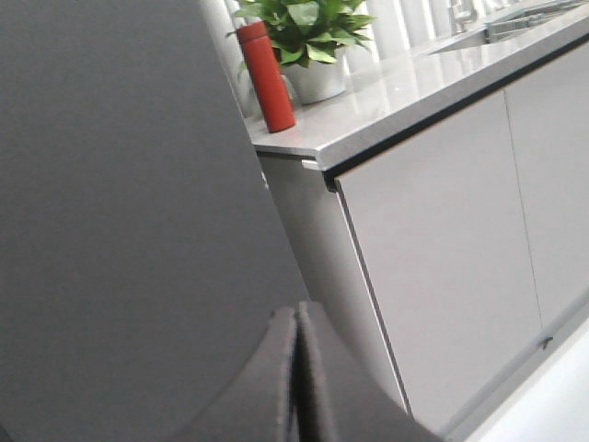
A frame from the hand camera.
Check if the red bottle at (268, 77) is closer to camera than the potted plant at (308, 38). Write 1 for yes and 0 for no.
1
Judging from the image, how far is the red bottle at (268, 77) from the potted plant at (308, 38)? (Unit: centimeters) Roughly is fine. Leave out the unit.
28
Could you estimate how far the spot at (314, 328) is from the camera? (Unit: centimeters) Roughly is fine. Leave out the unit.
10
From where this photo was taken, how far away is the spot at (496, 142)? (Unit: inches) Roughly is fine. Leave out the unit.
43
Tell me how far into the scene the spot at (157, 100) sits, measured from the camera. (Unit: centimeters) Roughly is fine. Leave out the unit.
53
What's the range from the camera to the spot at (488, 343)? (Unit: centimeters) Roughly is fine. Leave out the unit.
119
